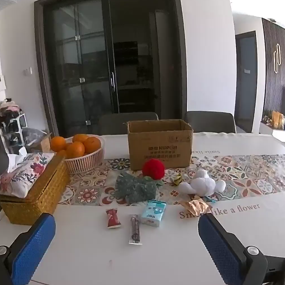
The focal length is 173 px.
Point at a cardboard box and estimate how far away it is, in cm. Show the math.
Position in the image: (159, 142)
Edges: (128, 146), (192, 142)
Size in the image = sqrt((192 - 128)^2 + (146 - 142)^2) = 64 px
Physical size: about 23.2 cm
Distance from the camera = focal length * physical size / size in the image = 173 * 23.2 / 64 = 62.7 cm
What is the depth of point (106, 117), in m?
1.00
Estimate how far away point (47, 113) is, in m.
1.78
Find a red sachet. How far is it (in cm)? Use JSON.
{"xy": [112, 218], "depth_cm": 43.6}
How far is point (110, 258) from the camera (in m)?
0.35
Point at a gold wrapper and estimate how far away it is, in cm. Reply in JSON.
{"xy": [196, 206], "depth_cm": 42.8}
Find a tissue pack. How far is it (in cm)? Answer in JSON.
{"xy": [153, 212], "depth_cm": 42.5}
